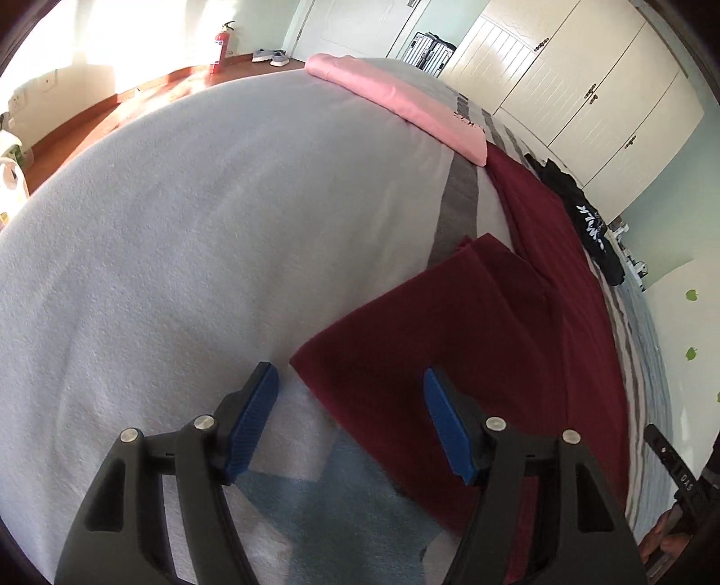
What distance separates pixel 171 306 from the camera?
0.092 metres

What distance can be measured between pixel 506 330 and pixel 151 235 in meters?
0.196

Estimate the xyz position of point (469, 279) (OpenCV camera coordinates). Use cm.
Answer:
(6.7, -1.0, 15.0)

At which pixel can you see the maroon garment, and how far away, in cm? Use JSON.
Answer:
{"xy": [473, 360], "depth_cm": 13.1}

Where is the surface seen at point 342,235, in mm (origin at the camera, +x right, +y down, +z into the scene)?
(-6, -33, 147)

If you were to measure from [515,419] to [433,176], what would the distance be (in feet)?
0.711

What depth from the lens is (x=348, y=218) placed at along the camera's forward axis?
156mm

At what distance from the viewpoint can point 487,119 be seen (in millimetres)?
672

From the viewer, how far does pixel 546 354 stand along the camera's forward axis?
15.9 cm

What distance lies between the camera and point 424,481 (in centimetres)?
9.5

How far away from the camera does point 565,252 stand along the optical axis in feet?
0.949

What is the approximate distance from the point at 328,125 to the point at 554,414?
292 millimetres

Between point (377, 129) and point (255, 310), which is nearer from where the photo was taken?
point (255, 310)

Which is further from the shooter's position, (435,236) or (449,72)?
(449,72)

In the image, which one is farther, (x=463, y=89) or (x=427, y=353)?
(x=463, y=89)

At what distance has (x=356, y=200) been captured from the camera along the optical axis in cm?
16.8

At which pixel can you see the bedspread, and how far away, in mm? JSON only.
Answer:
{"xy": [180, 225], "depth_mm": 110}

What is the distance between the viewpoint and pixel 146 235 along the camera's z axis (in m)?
0.100

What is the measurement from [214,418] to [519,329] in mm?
168
